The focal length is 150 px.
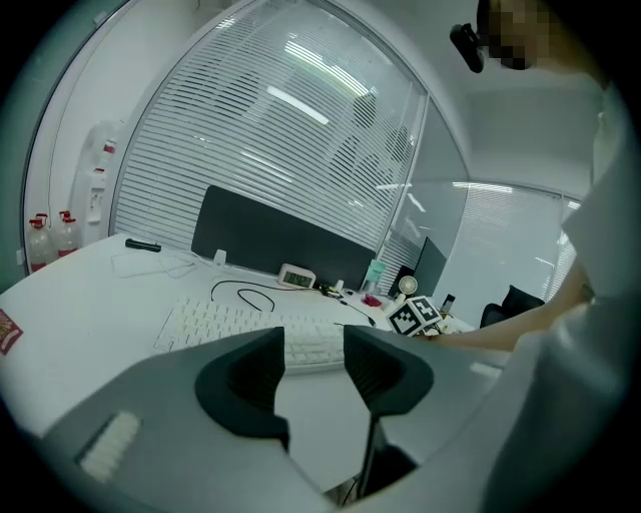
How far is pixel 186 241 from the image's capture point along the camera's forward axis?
0.424 m

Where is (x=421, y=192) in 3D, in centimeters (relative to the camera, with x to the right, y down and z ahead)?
(73.3, -45.1, 92.2)

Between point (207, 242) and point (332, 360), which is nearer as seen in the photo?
point (332, 360)

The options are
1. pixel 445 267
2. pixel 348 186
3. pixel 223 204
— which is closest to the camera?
pixel 223 204

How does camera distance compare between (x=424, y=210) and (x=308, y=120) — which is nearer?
(x=308, y=120)

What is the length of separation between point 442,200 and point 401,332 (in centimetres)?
141.9

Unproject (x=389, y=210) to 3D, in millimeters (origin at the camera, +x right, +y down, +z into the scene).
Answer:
(413, -264, 830)

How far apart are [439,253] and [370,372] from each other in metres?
1.299

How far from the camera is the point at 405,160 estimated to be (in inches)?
31.01

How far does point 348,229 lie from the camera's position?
729mm

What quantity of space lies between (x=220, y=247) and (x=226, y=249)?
0.070 ft

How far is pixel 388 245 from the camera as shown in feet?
2.904

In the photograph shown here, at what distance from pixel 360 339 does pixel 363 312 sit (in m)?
0.582

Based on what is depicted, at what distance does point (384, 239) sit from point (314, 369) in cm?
76.9

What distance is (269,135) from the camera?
0.453 metres

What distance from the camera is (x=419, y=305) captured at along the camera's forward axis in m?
0.263

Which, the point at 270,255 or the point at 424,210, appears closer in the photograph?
the point at 270,255

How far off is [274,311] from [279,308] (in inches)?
0.99

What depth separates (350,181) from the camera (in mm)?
663

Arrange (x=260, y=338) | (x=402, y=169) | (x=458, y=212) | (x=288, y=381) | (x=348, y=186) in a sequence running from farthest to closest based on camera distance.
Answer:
(x=458, y=212)
(x=402, y=169)
(x=348, y=186)
(x=288, y=381)
(x=260, y=338)

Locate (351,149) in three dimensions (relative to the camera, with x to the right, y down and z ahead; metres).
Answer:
(0.148, -0.495, 0.616)

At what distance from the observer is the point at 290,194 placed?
560 mm

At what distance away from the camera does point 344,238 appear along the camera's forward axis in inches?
26.11
